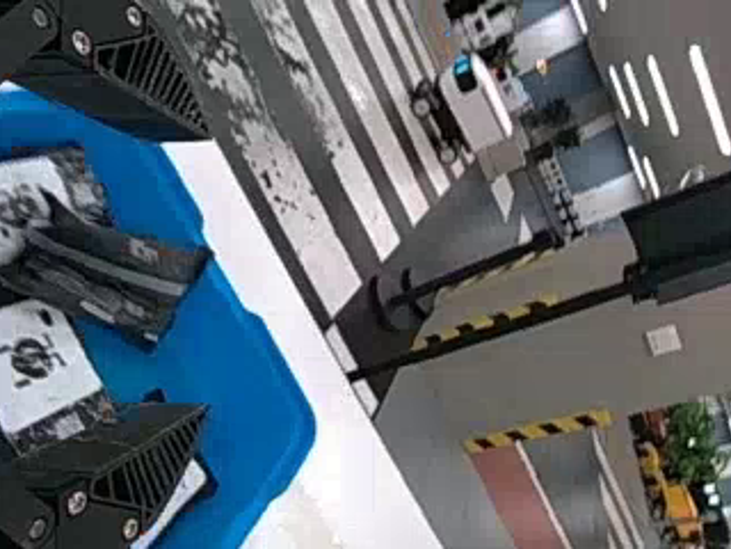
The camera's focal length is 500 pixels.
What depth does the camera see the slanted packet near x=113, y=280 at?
About 0.33 m.
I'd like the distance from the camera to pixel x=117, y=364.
About 0.37 m.
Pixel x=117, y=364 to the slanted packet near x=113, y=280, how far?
About 0.08 m.
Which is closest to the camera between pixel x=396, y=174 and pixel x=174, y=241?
Pixel x=174, y=241.
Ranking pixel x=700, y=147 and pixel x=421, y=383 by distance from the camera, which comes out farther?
Pixel x=700, y=147.
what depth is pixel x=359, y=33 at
About 3.82 m.
